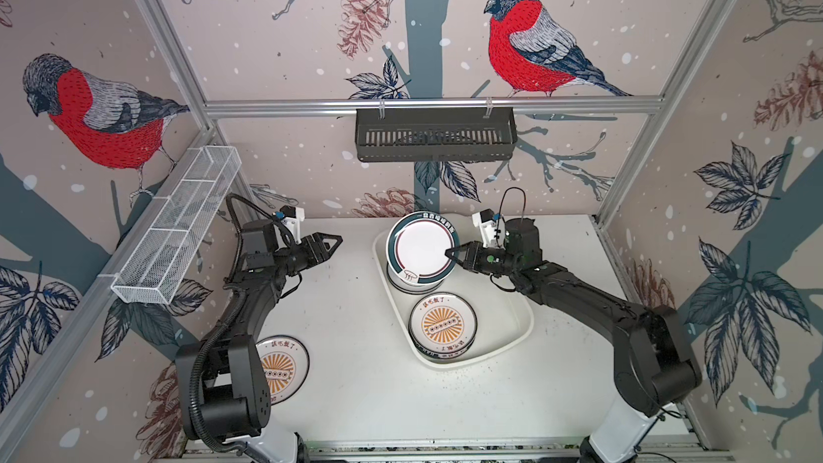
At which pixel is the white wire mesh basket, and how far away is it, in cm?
(177, 218), 81.2 cm
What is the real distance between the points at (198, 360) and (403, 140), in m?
0.82
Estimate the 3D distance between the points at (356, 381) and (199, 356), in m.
0.50
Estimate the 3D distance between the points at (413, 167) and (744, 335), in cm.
88.5
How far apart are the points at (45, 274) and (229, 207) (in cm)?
28.4
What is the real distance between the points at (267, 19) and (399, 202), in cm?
61.8
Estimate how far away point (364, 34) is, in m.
0.85
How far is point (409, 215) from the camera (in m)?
0.89
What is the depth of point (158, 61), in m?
0.82
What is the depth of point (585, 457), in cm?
66.6
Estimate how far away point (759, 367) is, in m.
0.69
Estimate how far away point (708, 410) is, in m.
0.83
